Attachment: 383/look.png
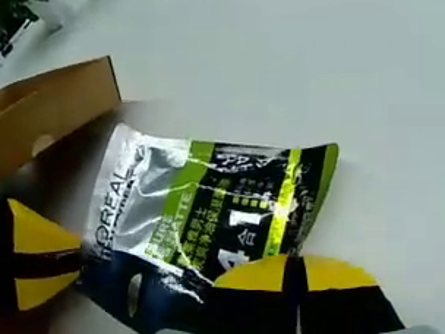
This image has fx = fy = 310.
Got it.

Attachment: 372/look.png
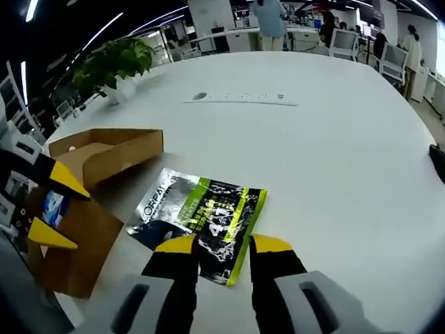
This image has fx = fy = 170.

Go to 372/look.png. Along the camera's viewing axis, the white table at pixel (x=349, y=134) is 0.230 m out.
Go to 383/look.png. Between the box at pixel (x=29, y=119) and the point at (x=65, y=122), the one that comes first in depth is the box at pixel (x=29, y=119).
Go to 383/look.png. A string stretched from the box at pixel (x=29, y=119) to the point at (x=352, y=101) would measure 0.199 m.
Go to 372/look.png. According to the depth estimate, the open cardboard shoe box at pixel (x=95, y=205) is 0.160 m from the camera.
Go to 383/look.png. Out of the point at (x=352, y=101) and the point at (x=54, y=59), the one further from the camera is the point at (x=54, y=59).
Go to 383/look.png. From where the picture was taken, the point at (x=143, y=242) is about 0.173 m away.
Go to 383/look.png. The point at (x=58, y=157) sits 0.284 m from the camera.
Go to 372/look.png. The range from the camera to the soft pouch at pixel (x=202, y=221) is 0.189 m.
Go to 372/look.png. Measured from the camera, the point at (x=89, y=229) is 0.150 m away.
